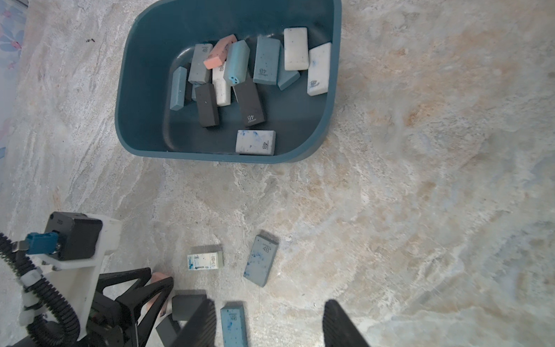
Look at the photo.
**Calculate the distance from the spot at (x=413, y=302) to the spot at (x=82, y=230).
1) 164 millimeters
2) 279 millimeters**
2

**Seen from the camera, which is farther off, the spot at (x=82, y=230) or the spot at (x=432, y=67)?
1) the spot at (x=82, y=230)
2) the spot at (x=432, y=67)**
2

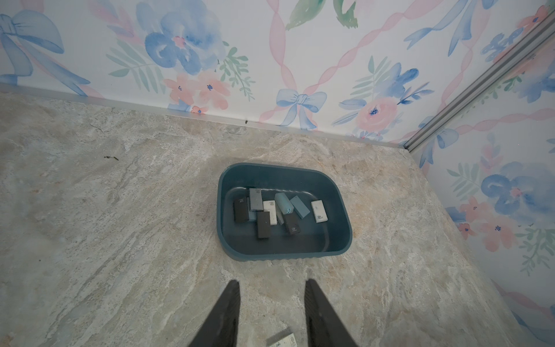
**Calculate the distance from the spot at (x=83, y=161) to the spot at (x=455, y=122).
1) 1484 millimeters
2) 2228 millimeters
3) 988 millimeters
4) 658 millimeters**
3

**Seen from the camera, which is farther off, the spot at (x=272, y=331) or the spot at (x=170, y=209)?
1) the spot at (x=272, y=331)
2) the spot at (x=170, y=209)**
2

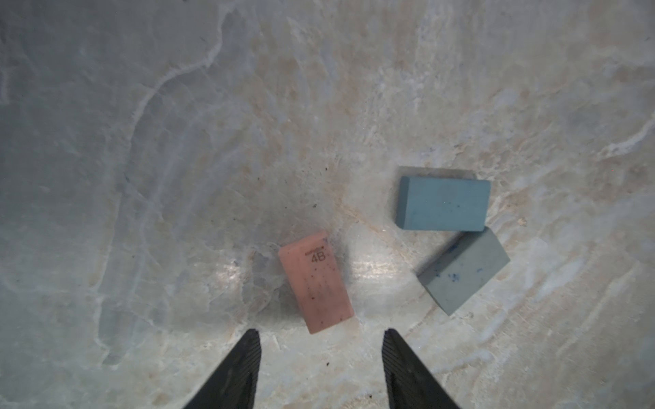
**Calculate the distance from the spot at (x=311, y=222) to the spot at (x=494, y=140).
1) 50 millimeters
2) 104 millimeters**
2

